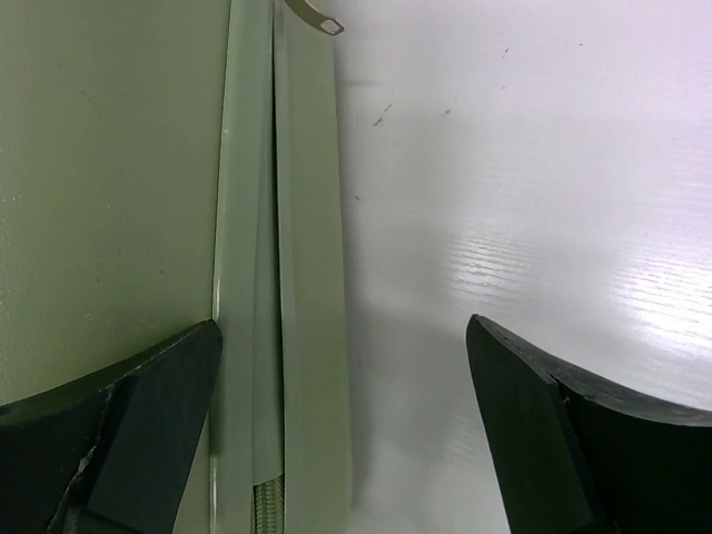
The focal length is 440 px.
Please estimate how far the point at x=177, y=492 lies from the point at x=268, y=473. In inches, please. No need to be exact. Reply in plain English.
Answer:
The distance separating the point at x=177, y=492 and the point at x=268, y=473 is roughly 2 inches.
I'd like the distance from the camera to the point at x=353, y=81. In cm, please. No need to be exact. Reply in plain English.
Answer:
The camera sees the point at x=353, y=81 at a depth of 30 centimetres.
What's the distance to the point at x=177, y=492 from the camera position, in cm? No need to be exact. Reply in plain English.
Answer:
The point at x=177, y=492 appears at a camera distance of 11 centimetres.
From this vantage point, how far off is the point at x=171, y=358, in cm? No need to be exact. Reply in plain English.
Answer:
The camera is separated from the point at x=171, y=358 by 11 centimetres.
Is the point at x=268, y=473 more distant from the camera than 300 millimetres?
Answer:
No.
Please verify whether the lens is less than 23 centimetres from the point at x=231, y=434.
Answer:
Yes.
